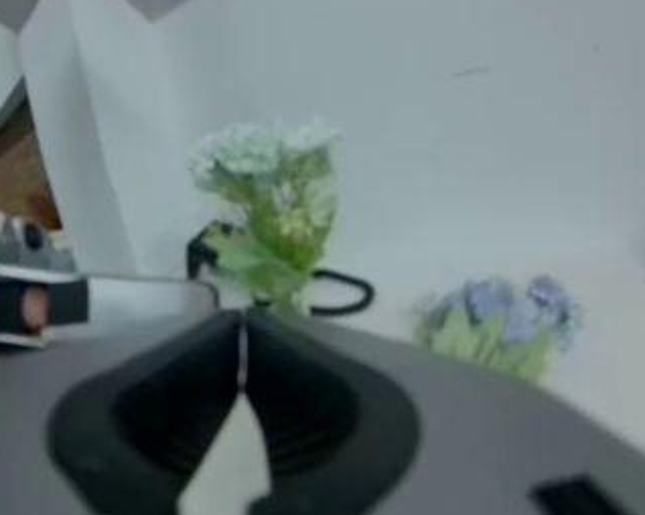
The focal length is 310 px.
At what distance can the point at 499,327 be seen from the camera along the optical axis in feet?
0.88

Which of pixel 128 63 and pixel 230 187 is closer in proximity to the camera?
pixel 230 187

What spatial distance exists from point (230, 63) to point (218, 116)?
11.0 cm

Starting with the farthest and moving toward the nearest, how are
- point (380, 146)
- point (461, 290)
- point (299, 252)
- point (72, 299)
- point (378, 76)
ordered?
point (380, 146) → point (378, 76) → point (461, 290) → point (299, 252) → point (72, 299)

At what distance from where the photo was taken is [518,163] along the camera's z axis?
40.0 cm

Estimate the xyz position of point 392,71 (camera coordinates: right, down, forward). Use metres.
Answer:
(0.114, -0.255, 0.392)

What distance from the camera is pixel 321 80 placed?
1.412ft

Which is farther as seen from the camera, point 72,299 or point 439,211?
point 439,211

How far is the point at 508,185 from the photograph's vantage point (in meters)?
0.42

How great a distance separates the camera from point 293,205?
0.22m

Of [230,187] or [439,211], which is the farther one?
[439,211]

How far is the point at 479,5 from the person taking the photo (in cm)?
30.9

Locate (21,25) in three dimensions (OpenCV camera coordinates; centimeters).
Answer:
(-78.7, -57.4, 38.9)

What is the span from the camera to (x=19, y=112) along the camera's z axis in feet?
3.07

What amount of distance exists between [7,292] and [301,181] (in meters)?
0.19

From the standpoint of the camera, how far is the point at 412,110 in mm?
412

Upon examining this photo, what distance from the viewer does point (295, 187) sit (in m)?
0.22

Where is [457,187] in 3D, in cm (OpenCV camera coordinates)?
(20.0, -9.3, 44.6)

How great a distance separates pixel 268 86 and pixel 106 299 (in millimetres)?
472

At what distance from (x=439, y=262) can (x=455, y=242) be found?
4.3 cm

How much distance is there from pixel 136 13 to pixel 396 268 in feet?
2.40

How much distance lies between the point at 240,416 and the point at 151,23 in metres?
0.74

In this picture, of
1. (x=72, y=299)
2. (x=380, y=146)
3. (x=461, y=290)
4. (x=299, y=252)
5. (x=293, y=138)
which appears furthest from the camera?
(x=380, y=146)
